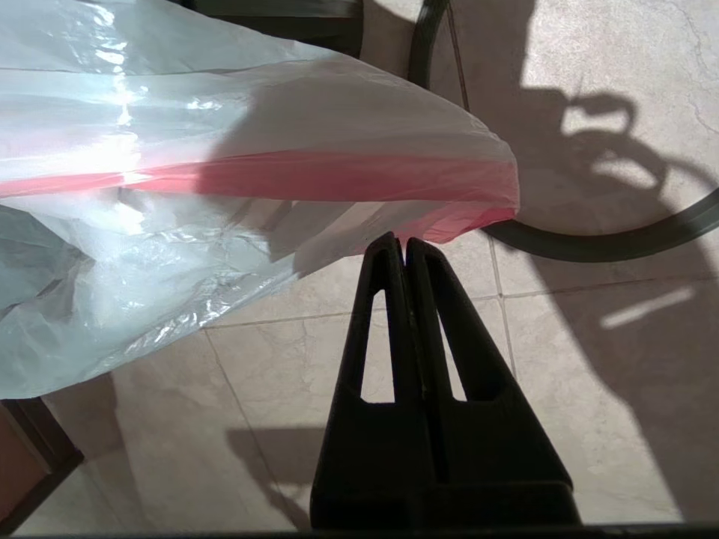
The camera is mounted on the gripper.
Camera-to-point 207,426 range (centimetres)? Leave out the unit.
58

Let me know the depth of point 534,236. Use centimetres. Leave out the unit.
36

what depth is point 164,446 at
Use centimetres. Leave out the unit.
62

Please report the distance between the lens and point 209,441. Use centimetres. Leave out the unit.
59

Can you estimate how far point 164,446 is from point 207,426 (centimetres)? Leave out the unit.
9

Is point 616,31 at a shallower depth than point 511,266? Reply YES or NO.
YES

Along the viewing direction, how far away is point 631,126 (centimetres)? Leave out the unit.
32

